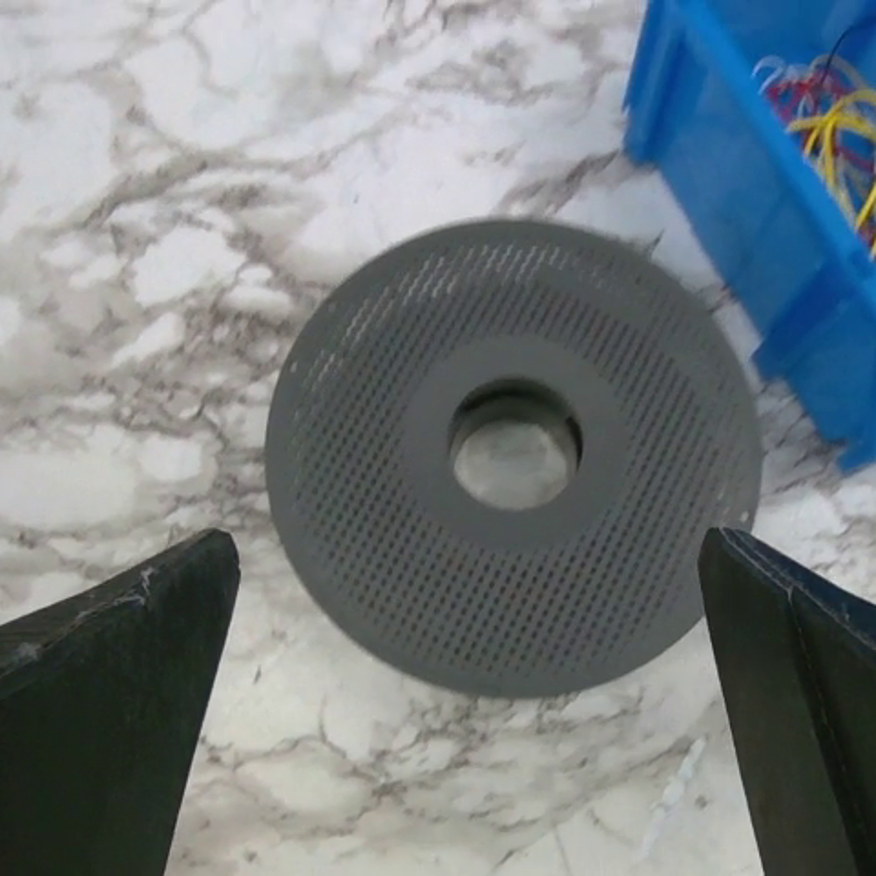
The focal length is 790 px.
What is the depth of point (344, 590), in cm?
30.1
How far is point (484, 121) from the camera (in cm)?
43.2
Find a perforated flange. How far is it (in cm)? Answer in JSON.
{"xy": [511, 603], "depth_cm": 30.1}
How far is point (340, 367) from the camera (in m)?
0.323
